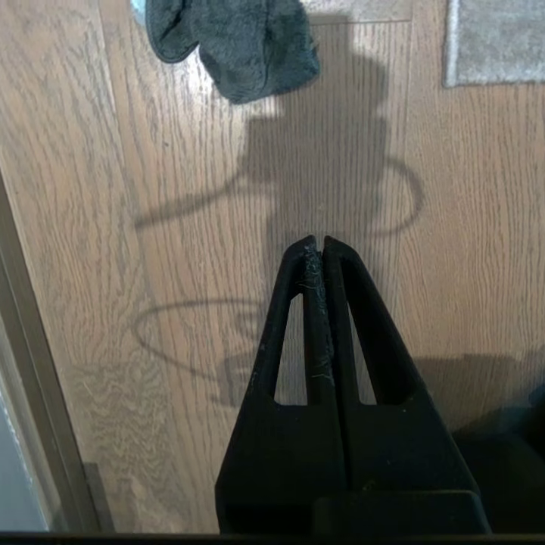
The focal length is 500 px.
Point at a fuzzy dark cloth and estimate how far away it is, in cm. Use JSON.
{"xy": [248, 32], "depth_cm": 34.2}
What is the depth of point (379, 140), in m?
0.441
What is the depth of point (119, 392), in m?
0.561
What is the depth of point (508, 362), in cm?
53.7
